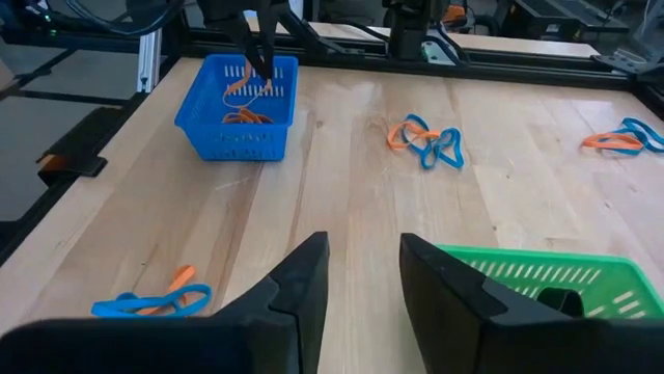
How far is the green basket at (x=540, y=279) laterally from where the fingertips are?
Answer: It's 0.141 meters to the right.
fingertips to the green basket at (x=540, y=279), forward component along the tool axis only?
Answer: 0.111 meters.
